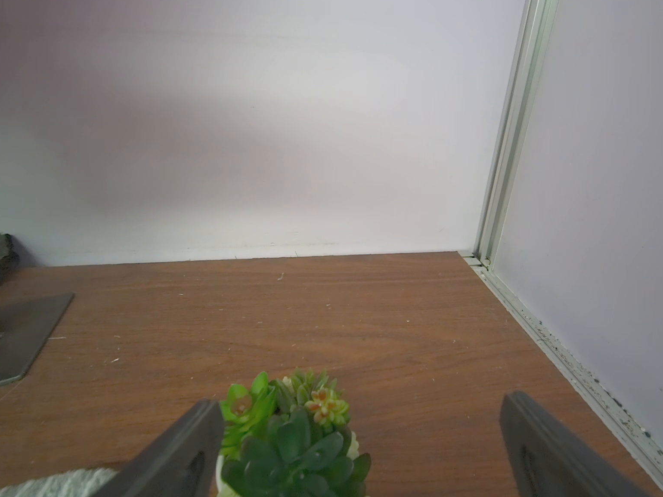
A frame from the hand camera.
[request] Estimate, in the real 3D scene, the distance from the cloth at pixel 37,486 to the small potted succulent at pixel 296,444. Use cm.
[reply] Estimated: 19.7 cm.
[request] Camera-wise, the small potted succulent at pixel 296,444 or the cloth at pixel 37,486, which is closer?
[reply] The small potted succulent is in front.
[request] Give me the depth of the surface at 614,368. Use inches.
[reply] 11.7 in, roughly.
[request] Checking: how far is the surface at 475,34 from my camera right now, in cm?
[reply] The depth is 40.2 cm.
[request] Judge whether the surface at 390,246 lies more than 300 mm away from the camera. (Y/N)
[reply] Y
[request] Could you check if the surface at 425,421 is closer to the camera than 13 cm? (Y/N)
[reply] N
